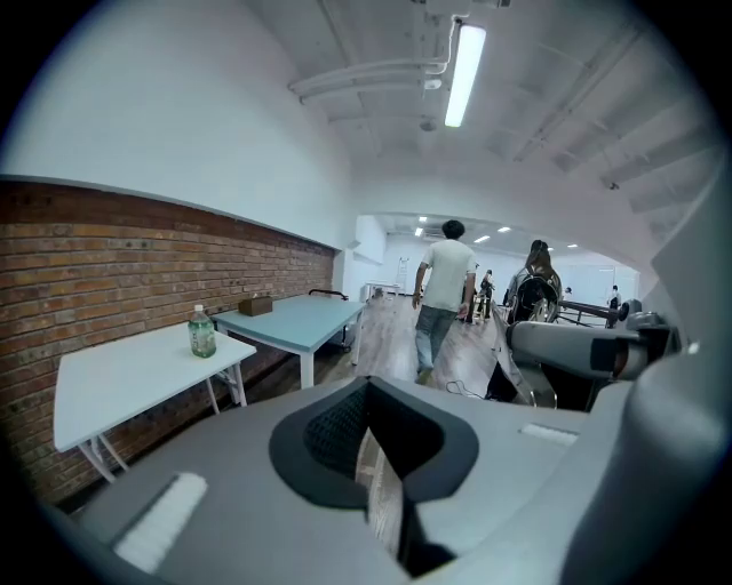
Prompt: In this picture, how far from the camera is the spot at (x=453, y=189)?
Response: 2.33 m

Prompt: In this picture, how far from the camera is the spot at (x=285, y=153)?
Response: 1.14 m

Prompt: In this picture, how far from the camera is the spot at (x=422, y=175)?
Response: 2.41 m

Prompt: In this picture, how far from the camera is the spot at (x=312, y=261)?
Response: 2.16 m

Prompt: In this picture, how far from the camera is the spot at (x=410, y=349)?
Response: 2.46 m

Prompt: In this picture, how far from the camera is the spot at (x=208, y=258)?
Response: 0.85 m

